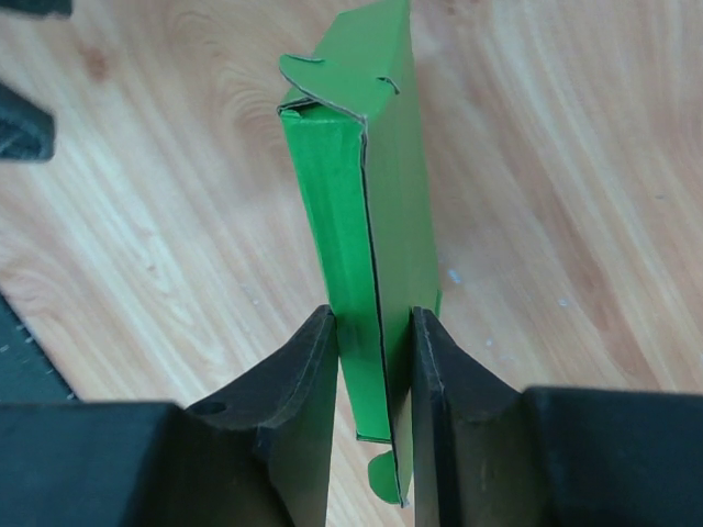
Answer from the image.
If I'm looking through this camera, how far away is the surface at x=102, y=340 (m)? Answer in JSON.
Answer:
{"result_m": 0.257}
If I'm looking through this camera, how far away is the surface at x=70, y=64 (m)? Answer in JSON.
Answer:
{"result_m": 0.227}
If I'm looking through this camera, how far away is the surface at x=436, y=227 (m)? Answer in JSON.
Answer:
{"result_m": 0.224}
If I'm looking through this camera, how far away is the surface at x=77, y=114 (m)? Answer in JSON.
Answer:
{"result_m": 0.232}
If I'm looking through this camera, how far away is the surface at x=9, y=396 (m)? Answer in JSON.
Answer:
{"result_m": 0.268}
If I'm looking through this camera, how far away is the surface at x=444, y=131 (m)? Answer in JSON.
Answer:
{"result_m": 0.213}
